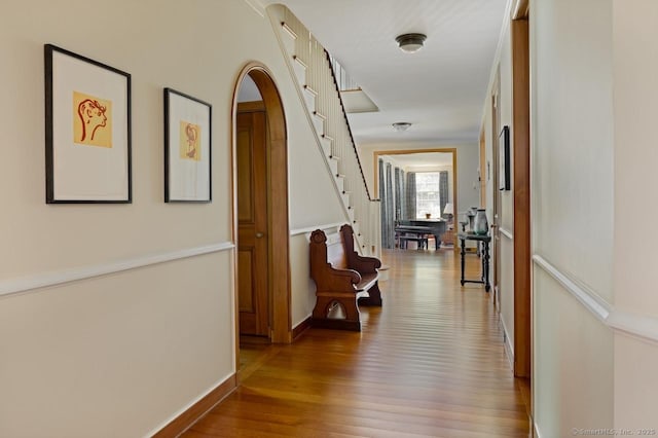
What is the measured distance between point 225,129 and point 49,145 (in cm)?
127

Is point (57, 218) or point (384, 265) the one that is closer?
point (57, 218)

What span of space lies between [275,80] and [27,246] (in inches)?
91.8

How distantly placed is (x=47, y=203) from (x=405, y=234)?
1104cm

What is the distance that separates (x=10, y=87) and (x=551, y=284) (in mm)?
2063

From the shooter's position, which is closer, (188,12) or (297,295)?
(188,12)

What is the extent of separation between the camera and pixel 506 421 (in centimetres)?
240

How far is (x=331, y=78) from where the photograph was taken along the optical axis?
532 centimetres

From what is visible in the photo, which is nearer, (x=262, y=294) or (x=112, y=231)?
(x=112, y=231)

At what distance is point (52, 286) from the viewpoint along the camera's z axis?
1609 mm

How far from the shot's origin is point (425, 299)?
5.36 meters

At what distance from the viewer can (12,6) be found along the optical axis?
147 centimetres

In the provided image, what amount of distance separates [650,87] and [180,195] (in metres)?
1.97

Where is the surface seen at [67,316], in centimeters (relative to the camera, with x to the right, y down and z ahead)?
(-96, 36, 168)

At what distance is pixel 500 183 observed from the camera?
12.6 feet

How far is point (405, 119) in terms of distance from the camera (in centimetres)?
764

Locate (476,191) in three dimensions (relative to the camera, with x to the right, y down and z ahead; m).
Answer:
(3.35, -0.62, 10.40)

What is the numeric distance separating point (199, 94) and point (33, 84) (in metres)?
1.03

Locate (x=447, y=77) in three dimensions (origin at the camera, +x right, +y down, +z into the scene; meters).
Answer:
(1.32, -1.58, 5.10)

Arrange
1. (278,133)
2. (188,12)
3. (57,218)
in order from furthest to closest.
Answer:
(278,133) → (188,12) → (57,218)

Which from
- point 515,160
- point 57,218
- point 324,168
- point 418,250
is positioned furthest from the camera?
point 418,250

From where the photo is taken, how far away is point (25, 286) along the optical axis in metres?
1.50

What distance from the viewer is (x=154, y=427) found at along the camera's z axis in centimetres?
214
